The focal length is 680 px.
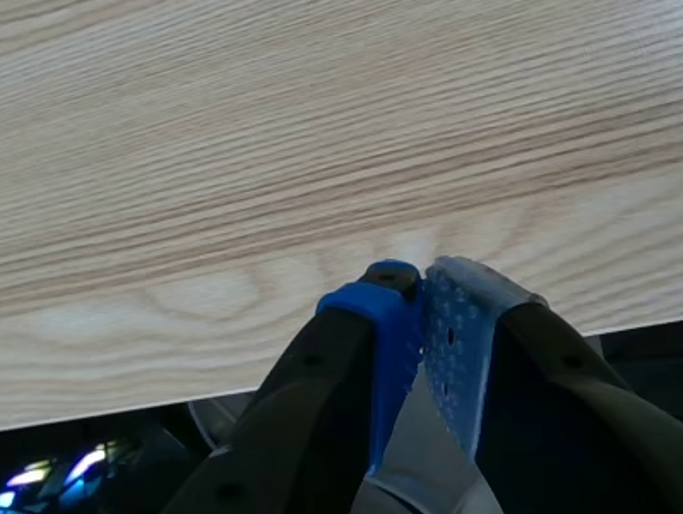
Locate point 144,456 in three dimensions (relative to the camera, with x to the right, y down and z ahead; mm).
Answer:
(-269, 274, 931)

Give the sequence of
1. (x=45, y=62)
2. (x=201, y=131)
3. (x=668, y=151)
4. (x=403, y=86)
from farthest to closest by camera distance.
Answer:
(x=45, y=62), (x=201, y=131), (x=403, y=86), (x=668, y=151)

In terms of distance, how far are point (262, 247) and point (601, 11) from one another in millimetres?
108

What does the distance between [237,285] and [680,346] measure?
26.0 centimetres

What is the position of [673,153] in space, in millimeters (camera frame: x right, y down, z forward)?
(79, -25, 156)

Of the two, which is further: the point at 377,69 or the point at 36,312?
the point at 36,312

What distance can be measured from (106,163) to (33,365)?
0.068 m

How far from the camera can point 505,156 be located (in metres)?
0.169

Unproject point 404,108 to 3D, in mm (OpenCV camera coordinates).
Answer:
(17, -39, 179)

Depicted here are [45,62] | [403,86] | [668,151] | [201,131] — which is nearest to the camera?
[668,151]

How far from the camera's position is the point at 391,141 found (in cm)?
18.0

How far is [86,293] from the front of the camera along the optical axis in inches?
8.26

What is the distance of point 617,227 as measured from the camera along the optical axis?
0.522ft

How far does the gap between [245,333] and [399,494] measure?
2.670ft

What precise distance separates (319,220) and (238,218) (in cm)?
2.5

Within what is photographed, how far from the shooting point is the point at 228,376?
7.54 inches

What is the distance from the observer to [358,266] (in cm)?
18.1

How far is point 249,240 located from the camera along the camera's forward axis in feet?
0.630

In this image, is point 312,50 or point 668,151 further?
point 312,50

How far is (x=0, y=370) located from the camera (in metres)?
0.219

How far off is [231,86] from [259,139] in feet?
0.062

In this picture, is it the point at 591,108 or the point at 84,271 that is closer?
the point at 591,108

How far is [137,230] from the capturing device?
205 mm
